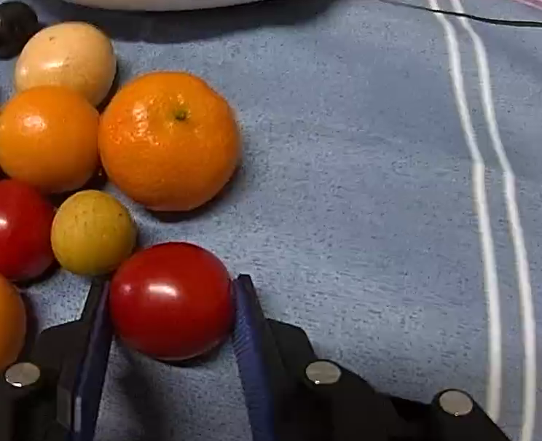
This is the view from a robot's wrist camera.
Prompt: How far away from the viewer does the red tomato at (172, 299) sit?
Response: 10.6 cm

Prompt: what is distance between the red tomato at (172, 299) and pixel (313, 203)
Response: 6.2 cm

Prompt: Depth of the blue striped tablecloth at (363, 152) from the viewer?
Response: 15.9 cm

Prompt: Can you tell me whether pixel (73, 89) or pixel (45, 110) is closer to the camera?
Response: Pixel (45, 110)

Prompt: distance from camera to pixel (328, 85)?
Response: 17.4 cm

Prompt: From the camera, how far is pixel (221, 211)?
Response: 14.6 cm

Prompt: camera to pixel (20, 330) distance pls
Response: 10.8 cm

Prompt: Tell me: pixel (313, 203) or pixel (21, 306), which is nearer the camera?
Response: Pixel (21, 306)

